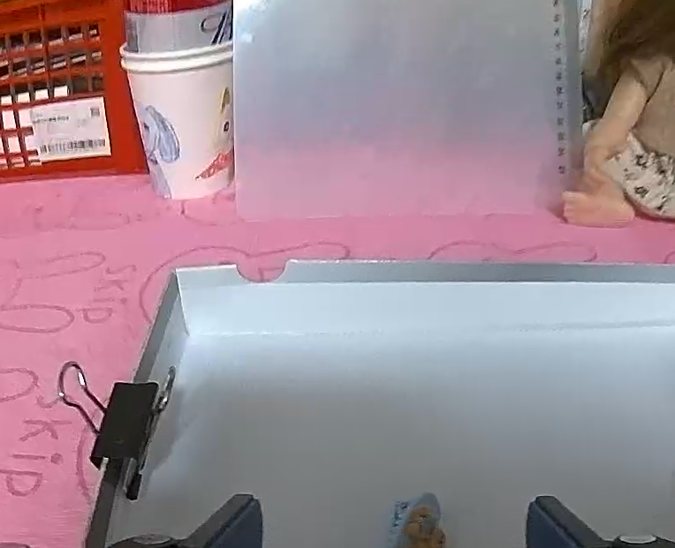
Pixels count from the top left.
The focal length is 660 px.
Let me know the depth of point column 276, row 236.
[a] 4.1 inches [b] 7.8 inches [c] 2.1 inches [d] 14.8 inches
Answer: d
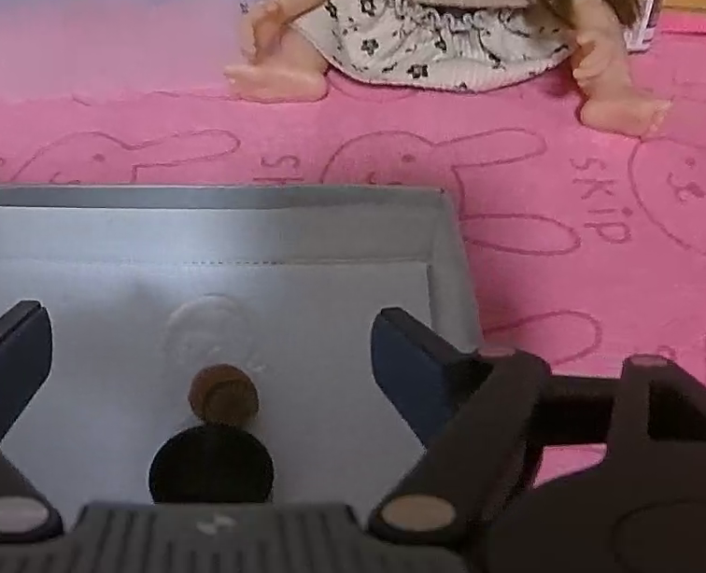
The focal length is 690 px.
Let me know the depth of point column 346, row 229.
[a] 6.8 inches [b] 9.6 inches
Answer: b
